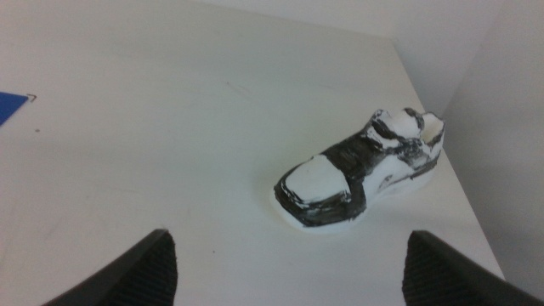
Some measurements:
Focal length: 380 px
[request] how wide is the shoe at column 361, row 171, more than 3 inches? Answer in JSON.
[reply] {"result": false}
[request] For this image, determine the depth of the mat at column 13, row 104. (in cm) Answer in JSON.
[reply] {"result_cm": 34.4}
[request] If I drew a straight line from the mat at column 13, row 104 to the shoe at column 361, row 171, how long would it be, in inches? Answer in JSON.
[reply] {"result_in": 12.1}
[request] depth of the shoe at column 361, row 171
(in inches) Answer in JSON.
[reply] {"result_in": 11.0}
